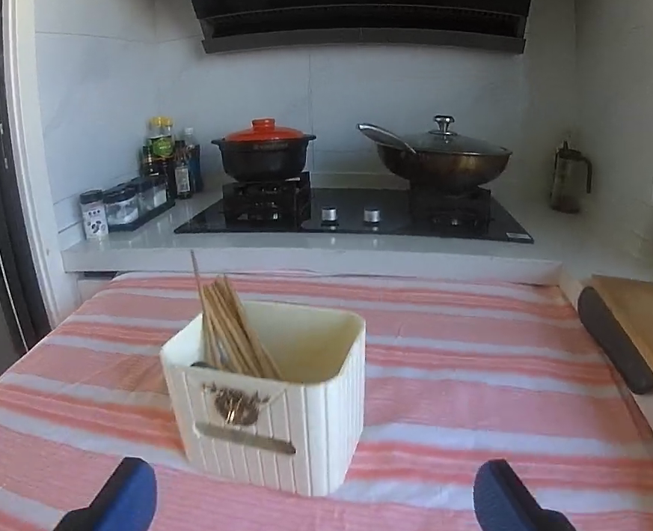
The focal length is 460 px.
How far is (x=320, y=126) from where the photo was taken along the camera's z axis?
132.4 centimetres

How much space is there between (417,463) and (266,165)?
80.3cm

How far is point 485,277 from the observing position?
0.80 m

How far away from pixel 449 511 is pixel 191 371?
9.91 inches

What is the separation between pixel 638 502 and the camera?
32.3 cm

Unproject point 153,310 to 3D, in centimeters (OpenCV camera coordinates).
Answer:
(-28.6, 6.9, 72.1)

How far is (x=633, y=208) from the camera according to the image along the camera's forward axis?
0.85m

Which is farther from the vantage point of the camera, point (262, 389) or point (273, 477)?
point (273, 477)

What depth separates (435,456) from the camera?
16.14 inches

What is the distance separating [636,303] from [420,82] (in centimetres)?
90.7

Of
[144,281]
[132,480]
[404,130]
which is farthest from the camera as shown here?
[404,130]

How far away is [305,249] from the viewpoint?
83.4 cm

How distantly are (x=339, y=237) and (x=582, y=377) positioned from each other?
0.52m

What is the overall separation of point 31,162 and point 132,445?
67.6cm

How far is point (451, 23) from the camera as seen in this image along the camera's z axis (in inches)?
42.51

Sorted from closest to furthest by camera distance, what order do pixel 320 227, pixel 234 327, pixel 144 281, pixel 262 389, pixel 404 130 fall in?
pixel 262 389 < pixel 234 327 < pixel 144 281 < pixel 320 227 < pixel 404 130

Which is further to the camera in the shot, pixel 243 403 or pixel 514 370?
pixel 514 370

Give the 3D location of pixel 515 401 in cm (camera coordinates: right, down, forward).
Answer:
(22.0, 15.1, 48.1)

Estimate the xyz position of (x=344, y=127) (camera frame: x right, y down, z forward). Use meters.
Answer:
(0.054, -0.408, 1.317)

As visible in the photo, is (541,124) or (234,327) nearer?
(234,327)

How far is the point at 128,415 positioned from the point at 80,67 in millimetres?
873

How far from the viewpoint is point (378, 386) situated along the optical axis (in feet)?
1.72

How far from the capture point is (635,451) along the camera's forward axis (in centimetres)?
38.7
